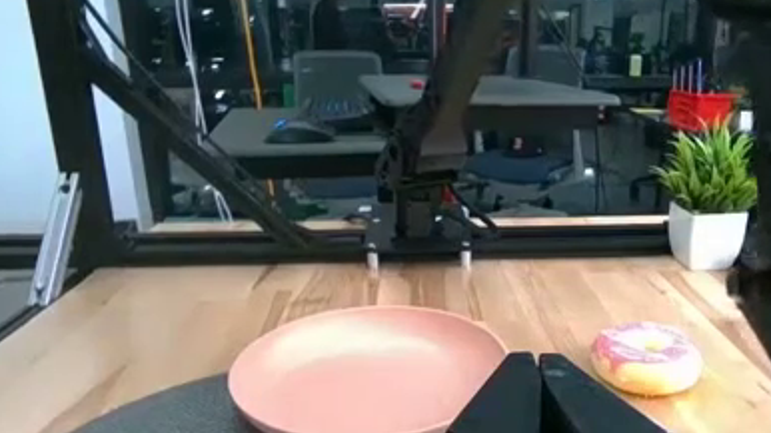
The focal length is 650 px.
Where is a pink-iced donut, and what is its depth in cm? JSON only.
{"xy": [650, 364], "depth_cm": 47.8}
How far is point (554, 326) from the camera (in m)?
0.596
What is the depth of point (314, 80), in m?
2.747
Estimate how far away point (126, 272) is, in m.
0.722
